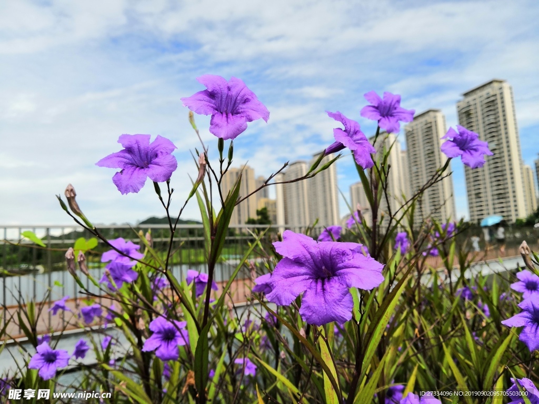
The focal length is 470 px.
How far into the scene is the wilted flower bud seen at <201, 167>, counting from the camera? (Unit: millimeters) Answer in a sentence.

Relative to the camera, the wilted flower bud seen at <201, 167> sits at a depth of 259 mm.

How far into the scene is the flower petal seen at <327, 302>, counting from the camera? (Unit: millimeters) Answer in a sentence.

Relative to the camera, the flower petal seen at <327, 302> sits at a depth of 204 mm.

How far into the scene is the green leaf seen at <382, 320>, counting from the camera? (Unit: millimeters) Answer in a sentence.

Relative to the camera, the green leaf seen at <382, 320> sits at a depth of 253 mm.

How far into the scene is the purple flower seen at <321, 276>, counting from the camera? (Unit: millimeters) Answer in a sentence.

Relative to the camera, the purple flower seen at <321, 276> sits at a depth of 221 mm.

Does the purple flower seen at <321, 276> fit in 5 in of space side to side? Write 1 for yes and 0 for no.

1

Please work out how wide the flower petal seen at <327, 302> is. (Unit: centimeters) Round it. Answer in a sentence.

The estimated width of the flower petal seen at <327, 302> is 2 cm.

